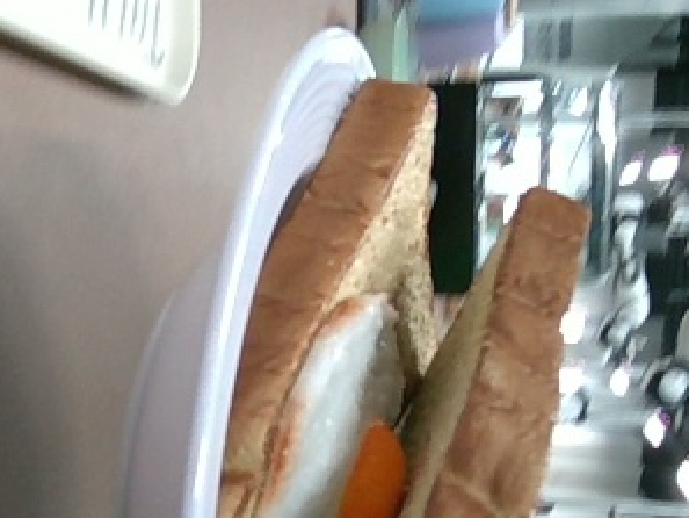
Give me the range from the camera to the fried egg at x=330, y=477. [cm] Leave out the unit. Answer: 19.8
Who's closer to the camera, the spot at pixel x=138, y=349 or the plate at x=168, y=398? Answer: plate at x=168, y=398
distance camera the spot at pixel x=49, y=186
[cm] Leave out the unit. Answer: 29.9
depth of the spot at pixel x=119, y=184
[cm] Leave out the unit. Answer: 36.1
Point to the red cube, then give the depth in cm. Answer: Can't see any red cube
